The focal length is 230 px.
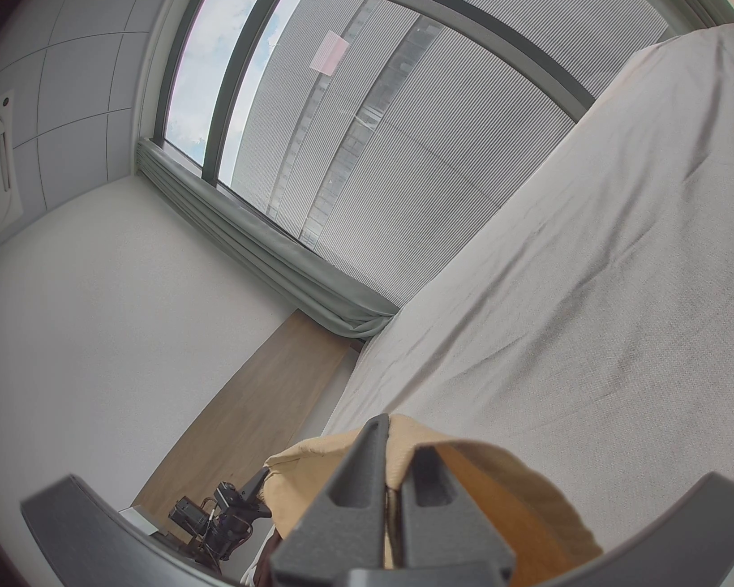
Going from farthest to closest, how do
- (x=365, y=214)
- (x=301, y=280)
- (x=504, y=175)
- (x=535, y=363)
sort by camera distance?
1. (x=301, y=280)
2. (x=365, y=214)
3. (x=504, y=175)
4. (x=535, y=363)

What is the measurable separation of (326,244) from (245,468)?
3.895 feet

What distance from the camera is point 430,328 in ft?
2.135

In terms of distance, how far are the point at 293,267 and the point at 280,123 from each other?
809 millimetres

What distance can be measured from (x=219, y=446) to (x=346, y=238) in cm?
117.1

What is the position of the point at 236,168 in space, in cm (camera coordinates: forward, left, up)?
(134.0, 88.5, 82.3)

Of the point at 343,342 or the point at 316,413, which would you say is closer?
the point at 316,413

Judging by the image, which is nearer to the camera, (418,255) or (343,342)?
(418,255)

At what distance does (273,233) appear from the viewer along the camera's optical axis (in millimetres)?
1270

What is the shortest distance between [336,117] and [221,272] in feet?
3.666

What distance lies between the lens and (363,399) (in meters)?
0.758

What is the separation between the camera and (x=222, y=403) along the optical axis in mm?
881

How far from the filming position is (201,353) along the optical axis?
99.9cm

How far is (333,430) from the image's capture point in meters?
0.801

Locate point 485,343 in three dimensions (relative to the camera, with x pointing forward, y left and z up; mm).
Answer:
(358, -200, -85)

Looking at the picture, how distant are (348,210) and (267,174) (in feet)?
1.929

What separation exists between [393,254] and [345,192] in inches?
16.33

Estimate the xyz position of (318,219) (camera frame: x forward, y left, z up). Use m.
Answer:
(1.297, 0.282, 0.422)

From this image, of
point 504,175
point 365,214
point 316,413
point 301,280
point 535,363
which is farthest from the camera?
point 301,280

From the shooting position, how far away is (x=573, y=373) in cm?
17.4

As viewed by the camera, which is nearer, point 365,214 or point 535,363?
point 535,363

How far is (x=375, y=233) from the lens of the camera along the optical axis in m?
1.205

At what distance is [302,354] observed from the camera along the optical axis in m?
1.216
